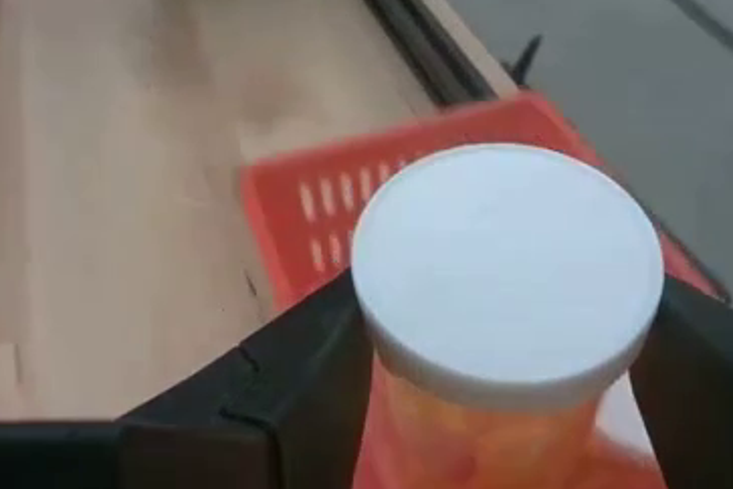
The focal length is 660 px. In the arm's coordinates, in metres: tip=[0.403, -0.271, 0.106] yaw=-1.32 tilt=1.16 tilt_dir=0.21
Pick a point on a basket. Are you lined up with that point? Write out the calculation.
Basket: at (318, 205)
Going straight down, the gripper lands at: (499, 289)
Gap right in the picture ≈ -0.044 m
Gap up in the picture ≈ 0.090 m
Picture right, in the arm's axes = (cos(yaw), sin(yaw)) = (cos(-1.32), sin(-1.32)) = (0.248, -0.969)
Picture up, in the arm's axes = (-sin(yaw), cos(yaw)) = (0.969, 0.248)
Move = gap right × picture right + gap up × picture up = -0.044 × (0.248, -0.969) + 0.090 × (0.969, 0.248) = (0.076, 0.065) m
New position = tip + move = (0.403, -0.271) + (0.076, 0.065) = (0.479, -0.206) m
Length of the move = √(0.076² + 0.065²) = 0.100 m
Lined up (within 0.02 m)? 0.100 ≥ 0.02, so no
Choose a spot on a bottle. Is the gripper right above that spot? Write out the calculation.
Bottle: at (507, 306)
Going straight down, the gripper lands at: (499, 289)
Gap right in the picture ≈ -0.002 m
Gap up in the picture ≈ -0.013 m
Picture right, in the arm's axes = (cos(yaw), sin(yaw)) = (cos(-1.32), sin(-1.32)) = (0.248, -0.969)
Picture up, in the arm's axes = (-sin(yaw), cos(yaw)) = (0.969, 0.248)
Move = gap right × picture right + gap up × picture up = -0.002 × (0.248, -0.969) + (-0.013) × (0.969, 0.248) = (-0.013, -0.001) m
New position = tip + move = (0.403, -0.271) + (-0.013, -0.001) = (0.390, -0.272) m
Length of the move = √((-0.013)² + (-0.001)²) = 0.013 m
Lined up (within 0.02 m)? 0.013 < 0.02, so yes
